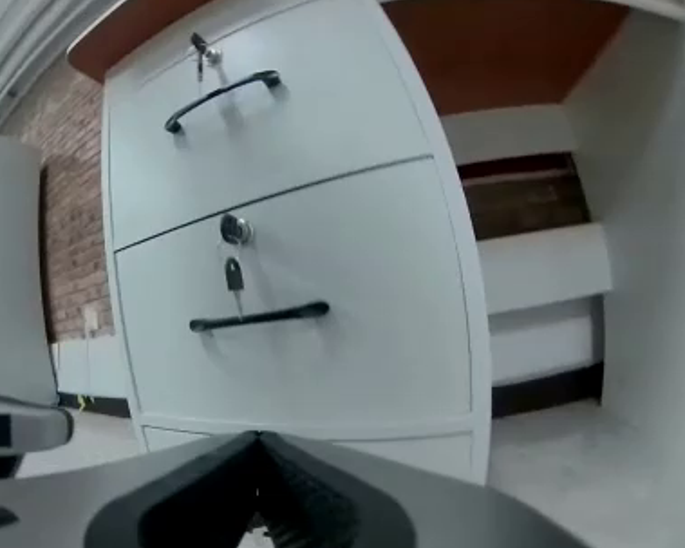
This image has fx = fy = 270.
What's the distance from my viewpoint to pixel <356, 58>? Answer in a sentence.
Answer:
I'd say 198 mm.
If I'm looking through this camera, how far away is pixel <414, 237>? Tell me briefly.
Answer:
Approximately 188 mm.
Of the two, pixel <438, 113> and pixel <60, 342>, which one is farther back? Tell me briefly.
Answer:
pixel <60, 342>
depth from camera for pixel <64, 198>
Answer in a sentence.
Answer:
I'd say 920 mm.
When you look at this picture and think about how far things are from the camera, which would you say is nearer, pixel <96, 369> or pixel <248, 228>? Answer in a sentence.
Answer:
Pixel <248, 228> is closer.
How long would a straight line from pixel <414, 237> to pixel <96, 369> be? Answer in a sentence.
Answer:
It comes to 1323 mm.
